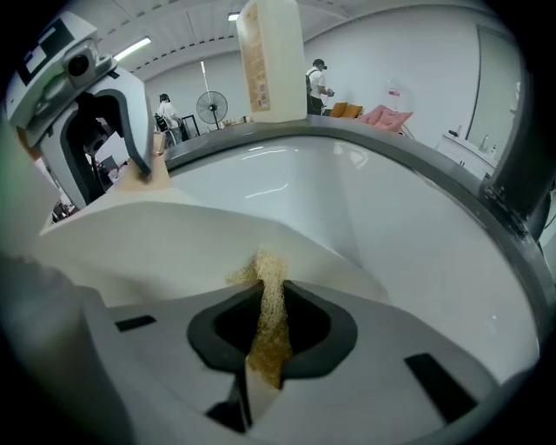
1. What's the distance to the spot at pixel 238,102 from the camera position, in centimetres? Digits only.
294.9
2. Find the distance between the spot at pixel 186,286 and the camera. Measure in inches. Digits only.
3.7
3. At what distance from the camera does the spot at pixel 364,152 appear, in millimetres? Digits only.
113
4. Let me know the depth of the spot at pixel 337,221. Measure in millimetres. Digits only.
132
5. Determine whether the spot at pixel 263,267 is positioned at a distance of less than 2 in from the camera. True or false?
False
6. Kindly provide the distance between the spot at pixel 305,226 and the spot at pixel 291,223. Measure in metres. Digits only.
0.015
